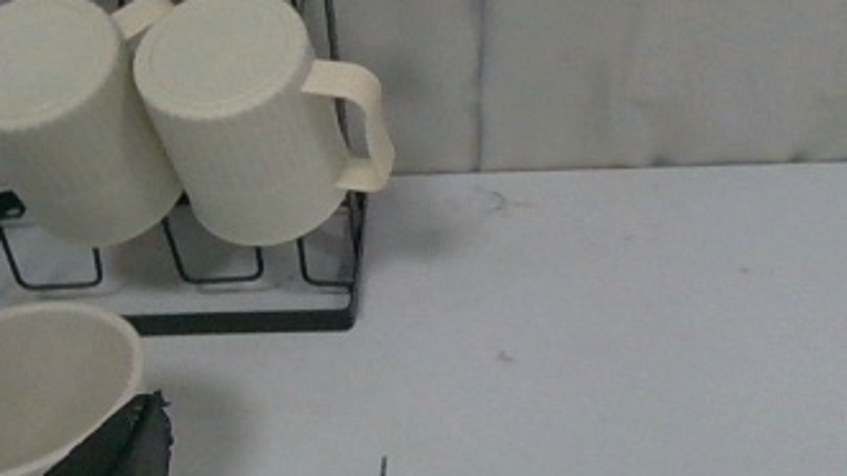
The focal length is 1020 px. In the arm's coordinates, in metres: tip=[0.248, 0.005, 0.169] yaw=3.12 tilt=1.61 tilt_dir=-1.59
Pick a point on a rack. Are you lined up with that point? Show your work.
Rack: at (292, 287)
Where the gripper would land if lowered vertically: below the picture
Error right in the picture ~ -0.105 m
Error up in the picture ~ 0.363 m
Picture right, in the arm's axes = (cos(yaw), sin(yaw)) = (cos(3.12), sin(3.12)) = (-1.000, 0.022)
Picture up, in the arm's axes = (-sin(yaw), cos(yaw)) = (-0.022, -1.000)
Move = error right * picture right + error up * picture up = -0.105 * (-1.000, 0.022) + 0.363 * (-0.022, -1.000) = (0.097, -0.365) m
Goal = tip + move = (0.248, 0.005) + (0.097, -0.365) = (0.345, -0.360) m
Length of the move = sqrt(0.097**2 + (-0.365)**2) = 0.378 m
Lined up (within 0.02 m)? 0.378 >= 0.02, so no
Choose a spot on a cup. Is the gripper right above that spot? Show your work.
Cup: at (236, 88)
Where the gripper would land if lowered vertically: below the picture
Error right in the picture ~ -0.105 m
Error up in the picture ~ 0.304 m
Picture right, in the arm's axes = (cos(yaw), sin(yaw)) = (cos(3.12), sin(3.12)) = (-1.000, 0.022)
Picture up, in the arm's axes = (-sin(yaw), cos(yaw)) = (-0.022, -1.000)
Move = error right * picture right + error up * picture up = -0.105 * (-1.000, 0.022) + 0.304 * (-0.022, -1.000) = (0.098, -0.306) m
Goal = tip + move = (0.248, 0.005) + (0.098, -0.306) = (0.346, -0.301) m
Length of the move = sqrt(0.098**2 + (-0.306)**2) = 0.321 m
Lined up (within 0.02 m)? 0.321 >= 0.02, so no
